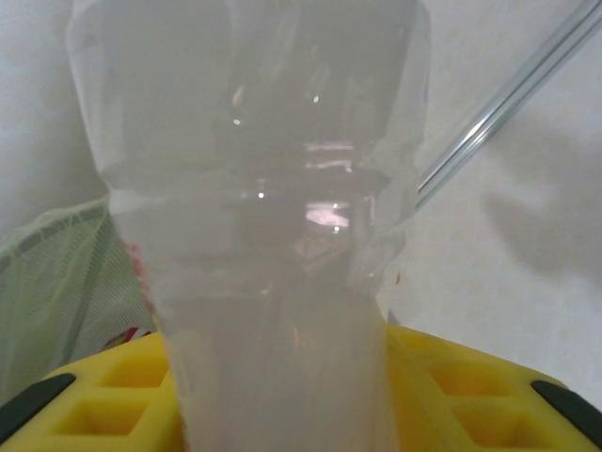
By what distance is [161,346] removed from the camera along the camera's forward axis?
0.076 meters

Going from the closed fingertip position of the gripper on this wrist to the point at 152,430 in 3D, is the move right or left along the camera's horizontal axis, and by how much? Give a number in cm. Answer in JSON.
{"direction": "left", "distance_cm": 2.2}

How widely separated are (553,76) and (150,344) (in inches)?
29.07

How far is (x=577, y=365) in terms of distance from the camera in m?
0.546

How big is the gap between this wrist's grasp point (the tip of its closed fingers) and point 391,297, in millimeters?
753

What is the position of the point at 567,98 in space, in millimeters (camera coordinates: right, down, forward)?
(427, -201, 581)

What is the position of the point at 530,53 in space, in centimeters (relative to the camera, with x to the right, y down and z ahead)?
(37.1, -27.4, 58.5)

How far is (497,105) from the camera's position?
2.096ft

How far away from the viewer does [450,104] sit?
1.977ft

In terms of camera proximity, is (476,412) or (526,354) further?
(526,354)

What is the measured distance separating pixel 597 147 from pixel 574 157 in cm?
3.1

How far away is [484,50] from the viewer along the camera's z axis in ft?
1.766

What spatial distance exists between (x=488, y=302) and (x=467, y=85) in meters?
0.375

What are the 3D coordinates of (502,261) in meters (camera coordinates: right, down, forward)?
(0.355, 0.065, 0.640)

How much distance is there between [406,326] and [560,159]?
418 millimetres

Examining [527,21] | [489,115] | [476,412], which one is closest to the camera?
[476,412]

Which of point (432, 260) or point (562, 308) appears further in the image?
point (432, 260)

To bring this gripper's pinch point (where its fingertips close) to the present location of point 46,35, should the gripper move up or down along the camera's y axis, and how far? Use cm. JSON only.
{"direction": "up", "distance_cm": 19.2}

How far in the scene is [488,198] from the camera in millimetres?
666

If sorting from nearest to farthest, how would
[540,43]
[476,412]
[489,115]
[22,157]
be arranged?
[476,412]
[22,157]
[540,43]
[489,115]

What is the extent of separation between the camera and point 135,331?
389 millimetres

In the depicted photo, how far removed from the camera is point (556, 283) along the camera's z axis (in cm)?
57.6

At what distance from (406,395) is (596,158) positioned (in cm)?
66.0

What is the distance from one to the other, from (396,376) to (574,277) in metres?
0.637

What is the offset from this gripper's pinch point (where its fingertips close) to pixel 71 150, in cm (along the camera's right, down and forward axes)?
(-25.2, -11.1, 30.6)

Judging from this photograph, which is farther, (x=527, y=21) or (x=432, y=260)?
(x=432, y=260)

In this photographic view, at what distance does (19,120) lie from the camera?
35.6 cm
